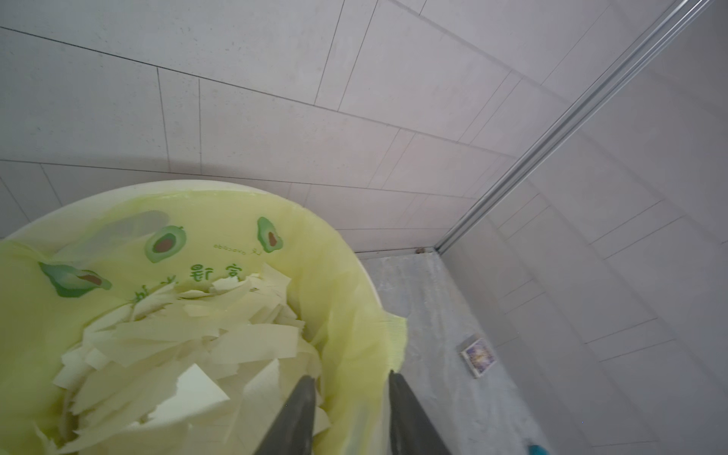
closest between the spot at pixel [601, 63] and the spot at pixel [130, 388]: spot at pixel [130, 388]
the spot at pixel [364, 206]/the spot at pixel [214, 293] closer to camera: spot at pixel [214, 293]
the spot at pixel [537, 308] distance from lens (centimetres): 62.1
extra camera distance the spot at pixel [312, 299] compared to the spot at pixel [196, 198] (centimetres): 7.0
